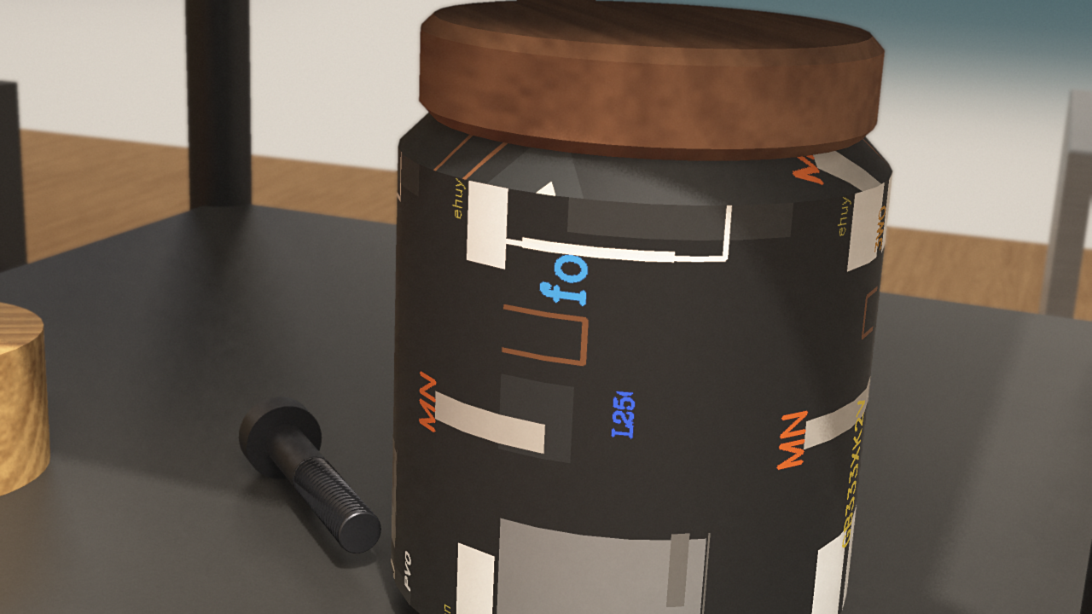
- how far is the bolt at (293, 454) from the jar at (635, 309) in real life
(Unit: centimetres)
- As the crow flies, the jar at (635, 309) to the bolt at (293, 454) is 10.3 centimeters.
- In this image, which is closer: the jar at (635, 309) or the bolt at (293, 454)?
- Of the jar at (635, 309) and the bolt at (293, 454), the lower depth value goes to the jar.
- Is point (675, 599) farther from the camera than point (1017, 422), or is it the other way around?
- When point (675, 599) and point (1017, 422) are compared by camera distance, the farther is point (1017, 422).
- Estimate the real-world distance between point (603, 229) and point (218, 83). (Unit: centimetres)
- Straight-line distance, point (603, 229) to point (218, 83): 33.6 centimeters.
- From this vantage point, how far off is point (87, 269), in centimetres?
- The camera depth at point (87, 269) is 43.9 centimeters.
- What is the true 3D distance from point (811, 477) to point (87, 269), in centimetres?
- Measured in 3D, the distance from point (811, 477) to point (87, 269) is 27.9 centimeters.
- depth from camera for point (159, 149)
(Unit: centimetres)
- Relative to the camera, point (159, 149) sits at a depth of 556.2 centimeters.
- Is point (218, 83) nearer the camera than point (811, 477) is? Return a boolean.
- False
